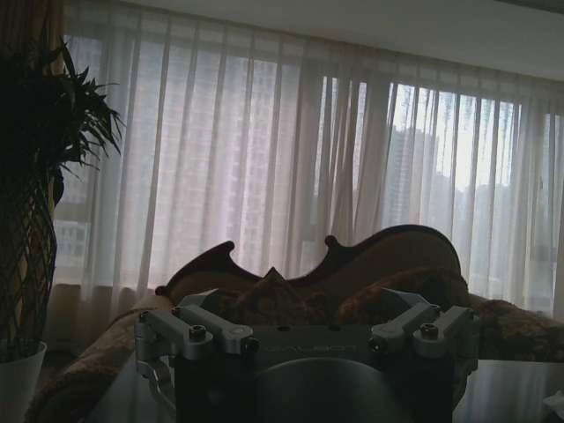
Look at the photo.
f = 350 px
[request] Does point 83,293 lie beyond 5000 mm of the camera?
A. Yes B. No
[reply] B
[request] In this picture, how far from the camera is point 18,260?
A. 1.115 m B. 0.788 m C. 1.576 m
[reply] C
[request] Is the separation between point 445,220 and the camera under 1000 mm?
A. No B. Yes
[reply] A
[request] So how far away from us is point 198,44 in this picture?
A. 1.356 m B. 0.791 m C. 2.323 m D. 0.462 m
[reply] C
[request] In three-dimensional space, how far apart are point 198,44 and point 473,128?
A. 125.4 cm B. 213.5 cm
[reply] B
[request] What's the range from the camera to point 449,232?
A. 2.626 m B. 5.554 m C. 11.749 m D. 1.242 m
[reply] A
